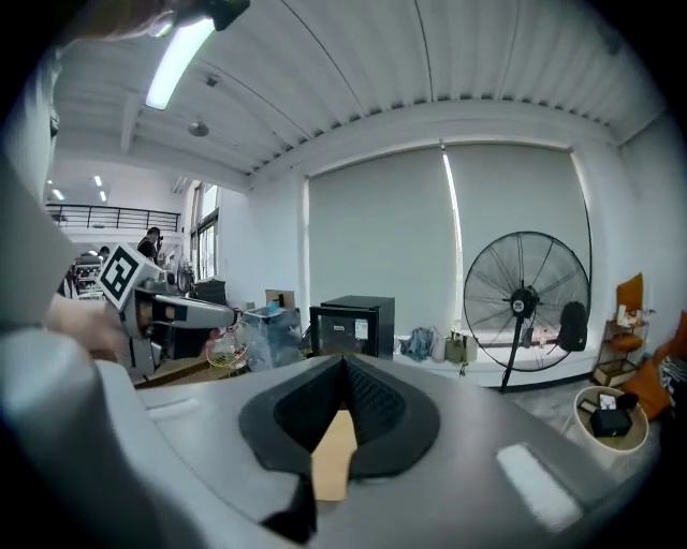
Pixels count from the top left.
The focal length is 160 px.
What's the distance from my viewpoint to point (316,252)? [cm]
199.3

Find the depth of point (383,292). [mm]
1684

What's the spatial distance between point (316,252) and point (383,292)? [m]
0.947

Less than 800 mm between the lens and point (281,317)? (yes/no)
No

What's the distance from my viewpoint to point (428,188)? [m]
1.403

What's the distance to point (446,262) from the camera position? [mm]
1405

